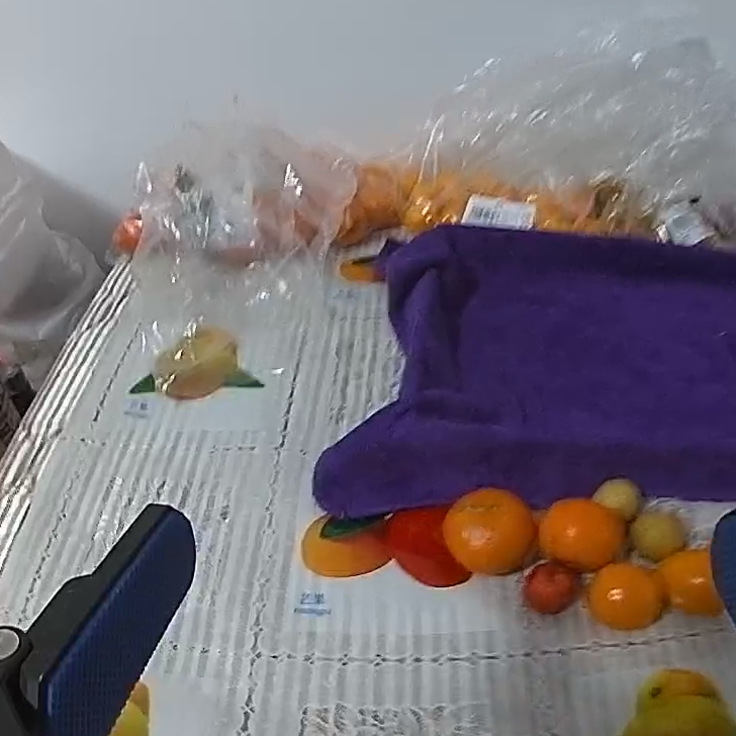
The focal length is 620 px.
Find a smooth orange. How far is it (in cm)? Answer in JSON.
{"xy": [489, 528], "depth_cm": 26.7}
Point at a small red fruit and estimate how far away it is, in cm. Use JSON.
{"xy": [551, 587], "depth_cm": 25.6}
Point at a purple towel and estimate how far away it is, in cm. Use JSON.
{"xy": [567, 364], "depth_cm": 39.2}
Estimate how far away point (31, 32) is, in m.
0.464
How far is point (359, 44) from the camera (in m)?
0.513
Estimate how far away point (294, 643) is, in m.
0.243
